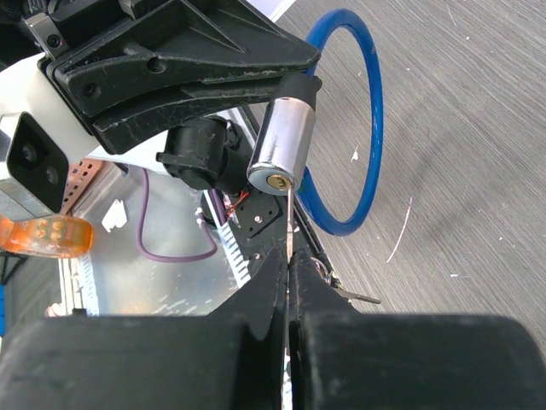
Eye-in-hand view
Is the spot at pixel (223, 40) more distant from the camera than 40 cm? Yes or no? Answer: No
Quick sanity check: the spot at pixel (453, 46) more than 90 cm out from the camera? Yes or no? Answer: No
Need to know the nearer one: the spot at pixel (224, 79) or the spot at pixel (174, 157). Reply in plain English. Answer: The nearer to the camera, of the spot at pixel (224, 79) and the spot at pixel (174, 157), is the spot at pixel (224, 79).
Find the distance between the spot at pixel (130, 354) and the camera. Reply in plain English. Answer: From the lens, the spot at pixel (130, 354) is about 3.3 cm away.
